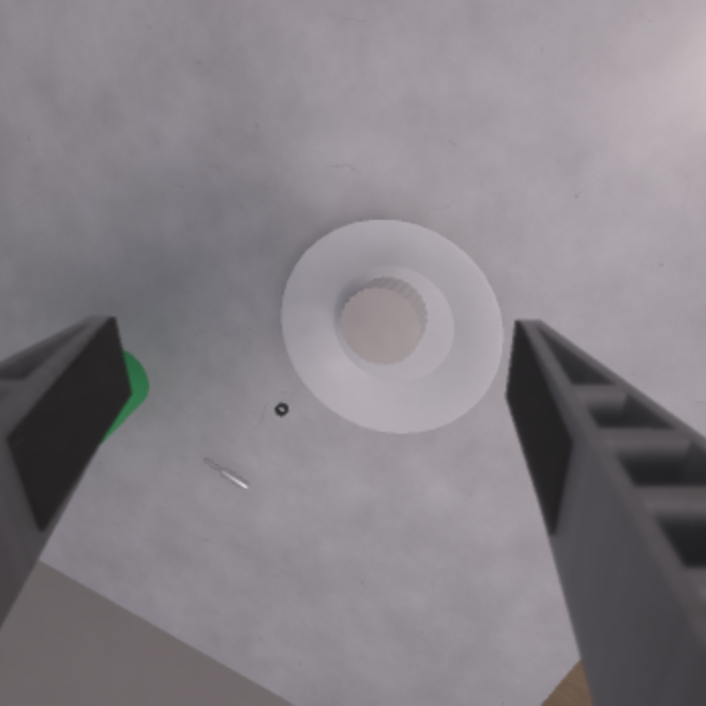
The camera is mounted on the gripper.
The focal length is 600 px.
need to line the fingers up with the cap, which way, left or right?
right

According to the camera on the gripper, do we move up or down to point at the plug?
down

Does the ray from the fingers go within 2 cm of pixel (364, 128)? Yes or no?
yes

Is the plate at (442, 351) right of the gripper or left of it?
right

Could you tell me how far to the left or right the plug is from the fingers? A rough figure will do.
11 cm to the left

